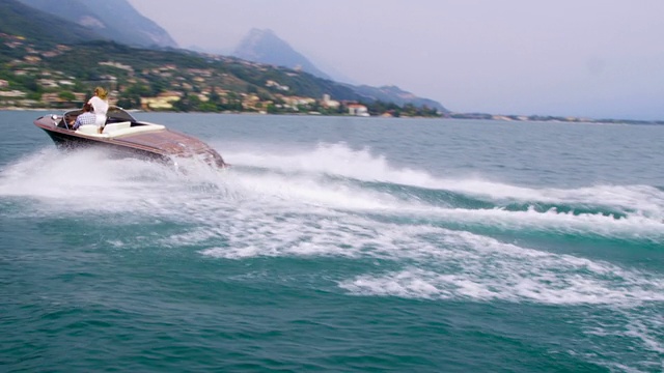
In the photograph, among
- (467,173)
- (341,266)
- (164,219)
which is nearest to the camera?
(341,266)

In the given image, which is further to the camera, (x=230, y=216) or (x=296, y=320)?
(x=230, y=216)

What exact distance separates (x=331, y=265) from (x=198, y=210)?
4.88 m

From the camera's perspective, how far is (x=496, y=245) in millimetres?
12258

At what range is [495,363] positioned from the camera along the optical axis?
7.11 metres

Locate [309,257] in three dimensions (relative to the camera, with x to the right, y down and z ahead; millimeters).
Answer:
(-392, 1247, 10852)

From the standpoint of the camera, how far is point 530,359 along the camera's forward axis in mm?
7254

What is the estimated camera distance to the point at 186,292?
8906mm

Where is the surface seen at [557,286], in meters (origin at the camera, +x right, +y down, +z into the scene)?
(3.59, 1.59, 9.83)

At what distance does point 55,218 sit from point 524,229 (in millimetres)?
10236

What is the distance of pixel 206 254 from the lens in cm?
1078

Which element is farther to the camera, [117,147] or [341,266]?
[117,147]

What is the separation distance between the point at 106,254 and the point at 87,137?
28.6 ft

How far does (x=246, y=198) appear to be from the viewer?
15.9 meters

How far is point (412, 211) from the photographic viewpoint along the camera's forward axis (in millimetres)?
15344

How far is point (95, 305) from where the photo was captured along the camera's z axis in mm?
8234

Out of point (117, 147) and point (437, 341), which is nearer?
point (437, 341)

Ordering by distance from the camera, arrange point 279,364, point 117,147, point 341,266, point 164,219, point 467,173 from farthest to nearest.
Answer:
1. point 467,173
2. point 117,147
3. point 164,219
4. point 341,266
5. point 279,364

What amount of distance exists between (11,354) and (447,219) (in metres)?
10.1

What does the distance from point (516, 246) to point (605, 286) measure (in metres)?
2.53

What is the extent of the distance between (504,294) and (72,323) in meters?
6.05

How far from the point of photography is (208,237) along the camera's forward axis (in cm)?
1191

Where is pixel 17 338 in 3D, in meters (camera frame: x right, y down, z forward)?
(-3.64, 1.76, 7.14)
